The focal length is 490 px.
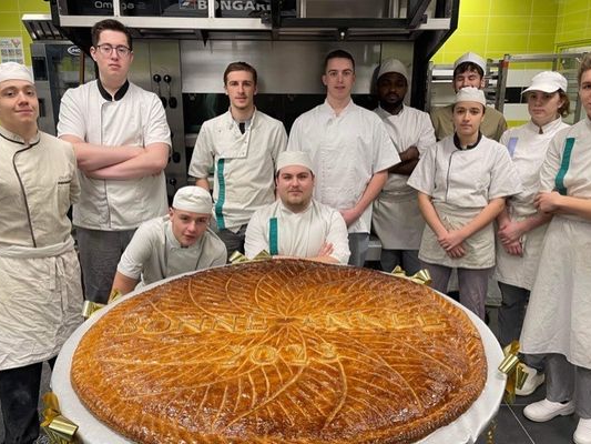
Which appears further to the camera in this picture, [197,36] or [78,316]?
[197,36]

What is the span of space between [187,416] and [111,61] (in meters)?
1.62

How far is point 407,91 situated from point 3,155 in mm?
2243

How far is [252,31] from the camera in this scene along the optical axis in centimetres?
307

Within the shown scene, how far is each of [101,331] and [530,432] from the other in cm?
189

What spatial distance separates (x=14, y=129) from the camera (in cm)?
168

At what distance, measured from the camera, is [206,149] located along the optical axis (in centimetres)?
248

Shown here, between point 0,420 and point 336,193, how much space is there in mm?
1861

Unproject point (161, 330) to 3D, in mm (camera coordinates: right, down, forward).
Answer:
(-358, 289, 1301)

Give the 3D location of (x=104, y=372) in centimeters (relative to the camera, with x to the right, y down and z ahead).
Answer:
(-43, 34, 111)

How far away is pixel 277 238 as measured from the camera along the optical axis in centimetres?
206

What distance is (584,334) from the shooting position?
1946 mm

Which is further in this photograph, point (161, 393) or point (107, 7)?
point (107, 7)

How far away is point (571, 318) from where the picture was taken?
201cm

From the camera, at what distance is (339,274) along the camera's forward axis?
171 cm

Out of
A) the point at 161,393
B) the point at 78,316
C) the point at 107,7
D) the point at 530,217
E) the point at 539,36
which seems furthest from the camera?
the point at 539,36

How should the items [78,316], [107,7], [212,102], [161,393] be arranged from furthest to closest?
1. [212,102]
2. [107,7]
3. [78,316]
4. [161,393]

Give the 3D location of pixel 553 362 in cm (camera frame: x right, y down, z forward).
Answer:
(117, 64, 220)

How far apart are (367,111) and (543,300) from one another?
1.20 metres

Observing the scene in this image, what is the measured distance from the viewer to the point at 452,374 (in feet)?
3.65

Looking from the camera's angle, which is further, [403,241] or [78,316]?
[403,241]

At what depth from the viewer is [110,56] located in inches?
80.5

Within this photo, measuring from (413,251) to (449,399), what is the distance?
5.96 ft
